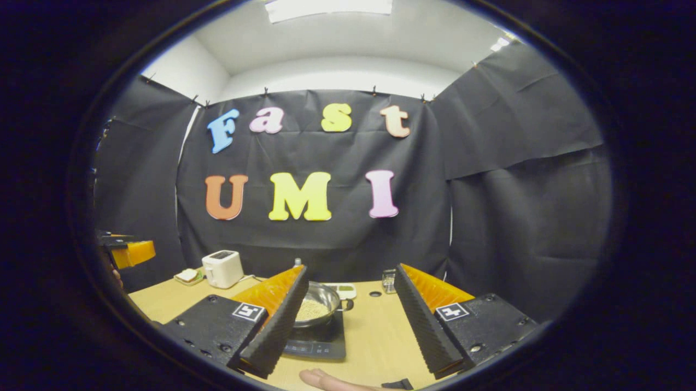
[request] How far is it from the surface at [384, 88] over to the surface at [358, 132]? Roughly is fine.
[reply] About 60 centimeters apart.
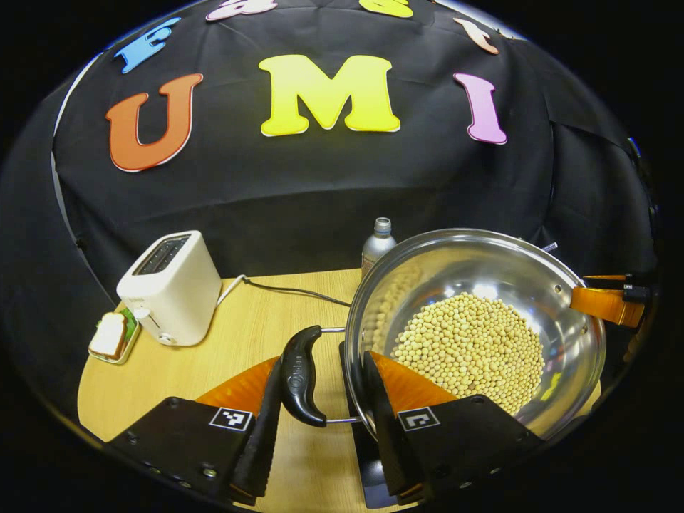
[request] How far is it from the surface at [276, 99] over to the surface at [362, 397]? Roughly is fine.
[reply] About 62 centimeters apart.
